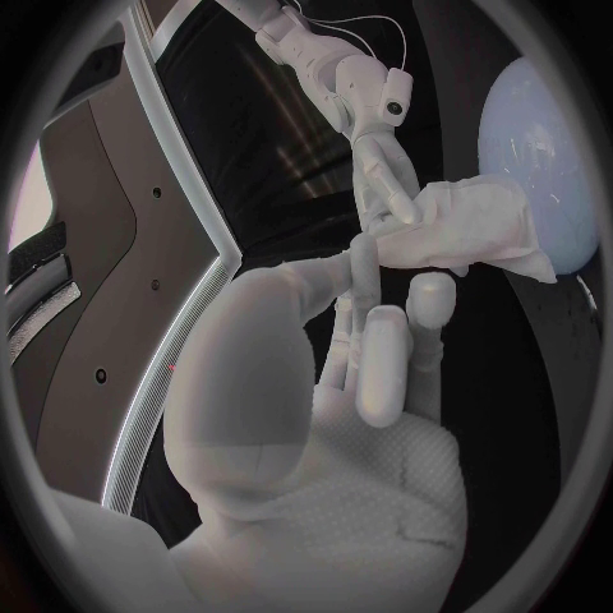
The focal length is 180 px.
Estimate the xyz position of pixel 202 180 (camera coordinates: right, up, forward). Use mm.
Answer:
(-912, 881, 1181)

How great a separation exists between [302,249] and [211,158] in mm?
1001

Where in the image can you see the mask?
(474, 230)

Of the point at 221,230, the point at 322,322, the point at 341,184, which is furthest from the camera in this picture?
the point at 221,230

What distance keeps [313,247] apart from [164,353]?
1.196m

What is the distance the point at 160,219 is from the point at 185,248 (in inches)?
10.50

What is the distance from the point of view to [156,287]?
0.892 m

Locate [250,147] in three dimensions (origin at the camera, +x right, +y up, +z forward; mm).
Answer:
(-411, 926, 1005)

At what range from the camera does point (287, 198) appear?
120.5cm

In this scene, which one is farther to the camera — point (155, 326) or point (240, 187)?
point (240, 187)

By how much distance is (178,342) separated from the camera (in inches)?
40.01

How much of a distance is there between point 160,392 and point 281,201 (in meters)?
1.412

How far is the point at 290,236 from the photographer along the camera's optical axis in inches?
53.16

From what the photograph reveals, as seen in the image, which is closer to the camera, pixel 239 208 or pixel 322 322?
pixel 322 322

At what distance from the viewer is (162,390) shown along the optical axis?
874mm

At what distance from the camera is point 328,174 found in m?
1.041

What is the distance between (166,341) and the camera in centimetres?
94.1

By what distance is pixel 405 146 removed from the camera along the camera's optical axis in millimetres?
719
